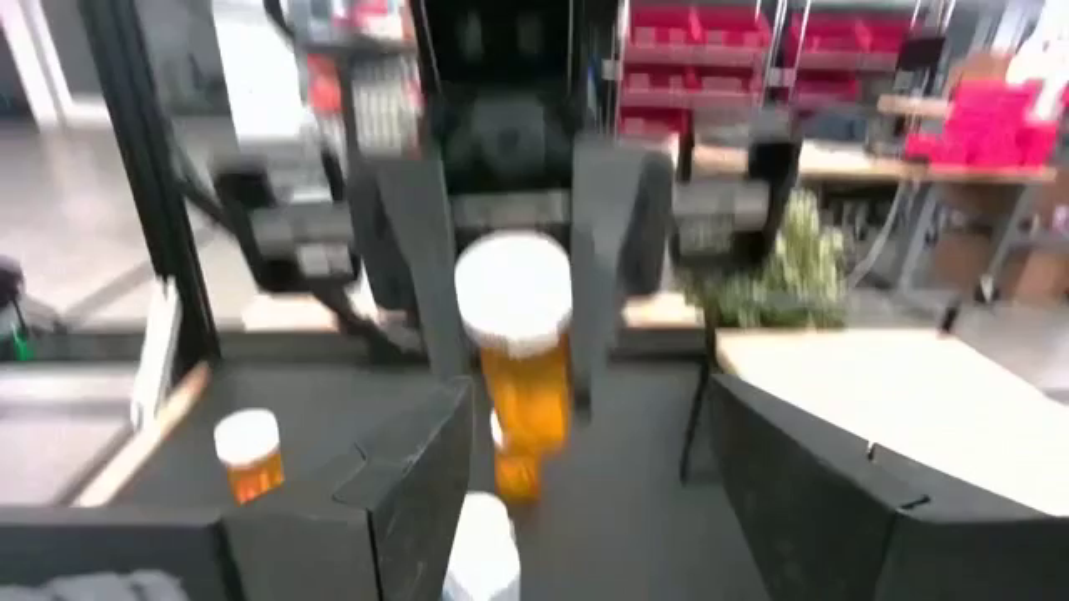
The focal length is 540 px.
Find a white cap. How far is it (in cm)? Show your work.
Location: (513, 267)
Edges: (456, 293), (570, 293)
Apparent span = 570 - 456 = 114 px
Real span: about 2.6 cm
Distance = focal length * real span / apparent span = 540 * 2.6 / 114 = 12.3 cm
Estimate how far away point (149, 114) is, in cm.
52.3
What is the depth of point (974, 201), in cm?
279.7
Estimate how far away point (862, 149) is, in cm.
269.7
